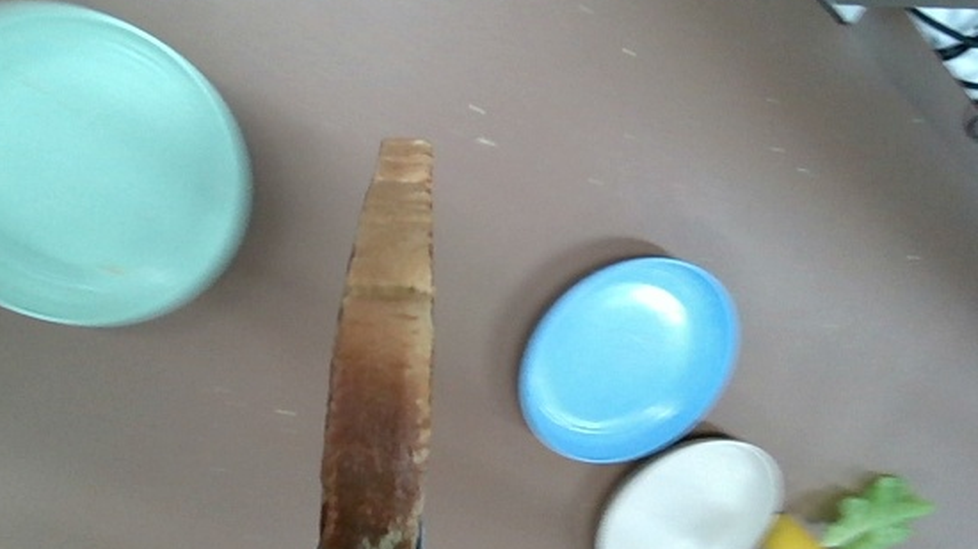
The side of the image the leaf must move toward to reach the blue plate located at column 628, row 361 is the left.
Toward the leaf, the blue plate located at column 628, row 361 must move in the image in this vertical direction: down.
